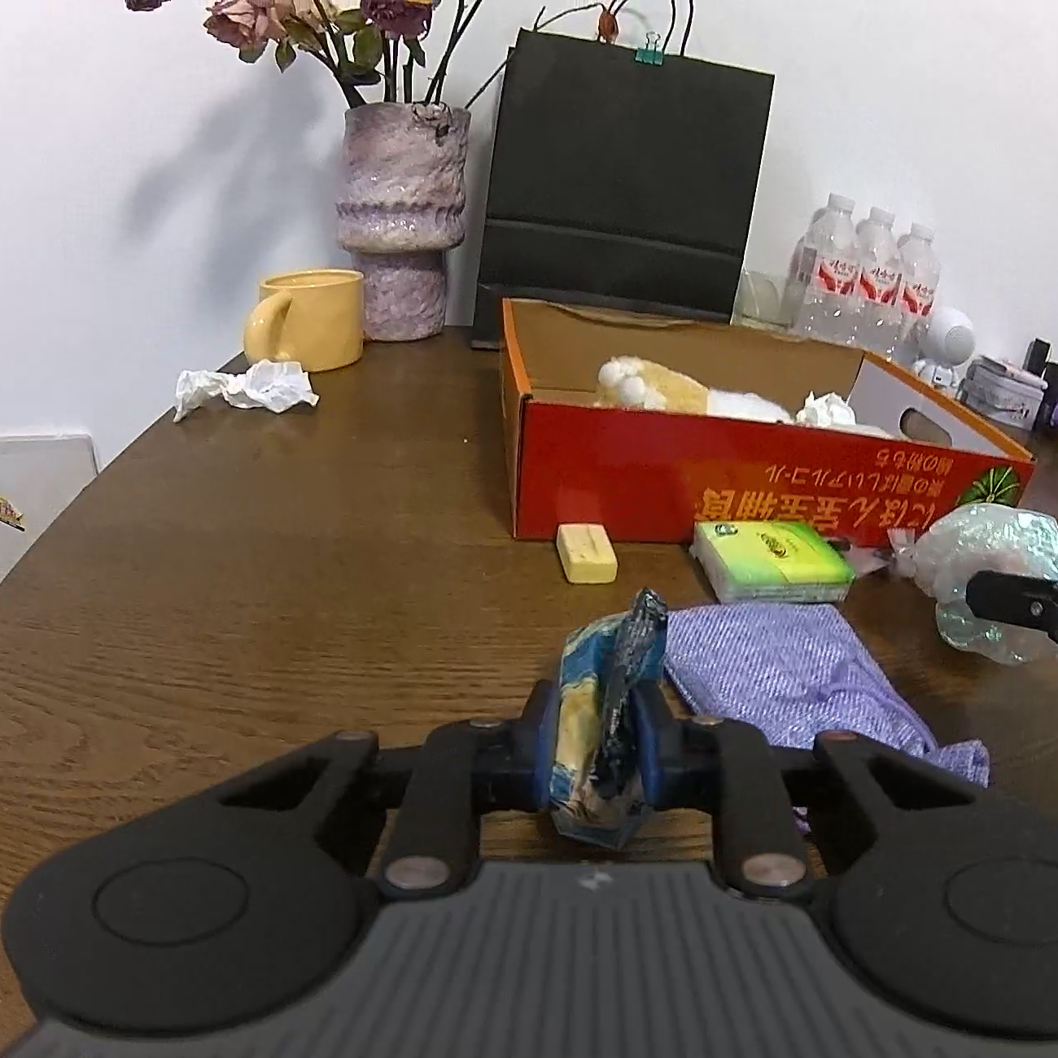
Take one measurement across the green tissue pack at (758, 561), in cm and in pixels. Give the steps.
Real size: about 7.2 cm
Edges: (696, 561), (846, 563)
Size in pixels = sqrt((846 - 696)^2 + (563 - 561)^2) = 150 px
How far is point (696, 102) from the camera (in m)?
0.461
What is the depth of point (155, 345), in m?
0.597
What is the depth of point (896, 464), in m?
0.296
